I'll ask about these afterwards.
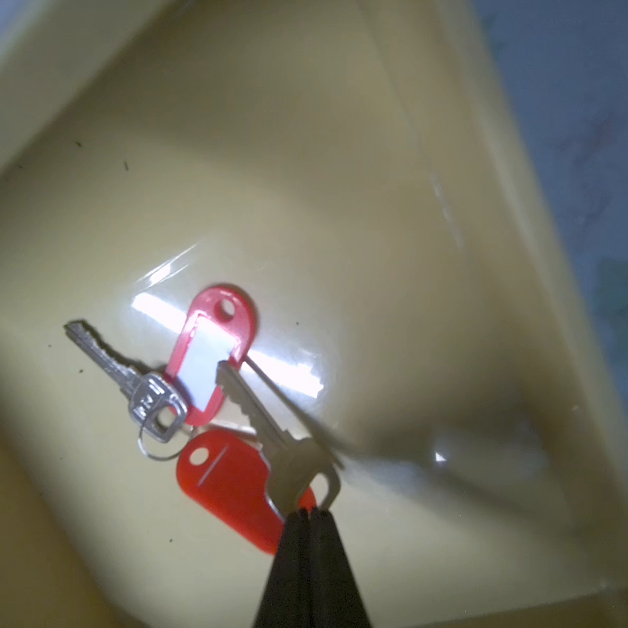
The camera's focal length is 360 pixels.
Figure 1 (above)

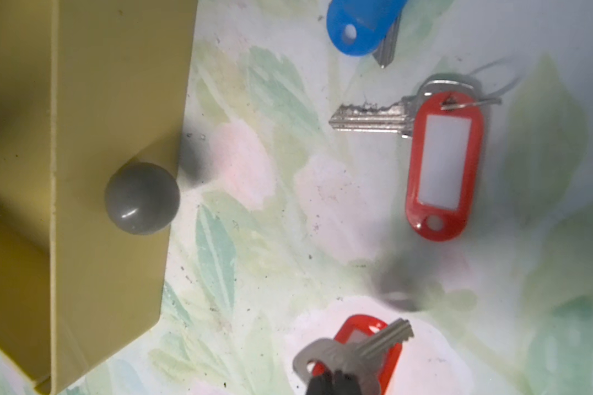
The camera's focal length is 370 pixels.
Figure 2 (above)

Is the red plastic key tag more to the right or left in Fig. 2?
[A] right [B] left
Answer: A
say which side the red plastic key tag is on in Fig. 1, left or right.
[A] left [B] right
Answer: A
